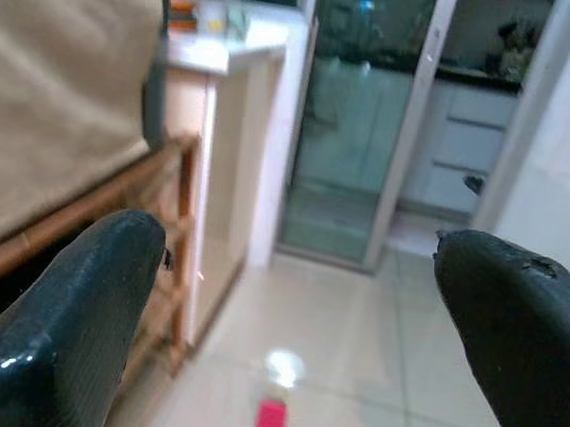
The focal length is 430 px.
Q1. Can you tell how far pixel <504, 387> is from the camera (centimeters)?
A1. Roughly 8.0 cm from the viewpoint.

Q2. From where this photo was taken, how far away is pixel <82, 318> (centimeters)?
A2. I'd estimate 6.2 cm.

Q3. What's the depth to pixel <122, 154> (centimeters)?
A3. Looks like 56.8 cm.

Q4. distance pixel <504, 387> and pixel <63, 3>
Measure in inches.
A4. 18.1 in or so.

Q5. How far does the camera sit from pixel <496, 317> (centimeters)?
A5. 8.2 cm, roughly.

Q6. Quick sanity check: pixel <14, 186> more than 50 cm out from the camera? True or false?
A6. False.

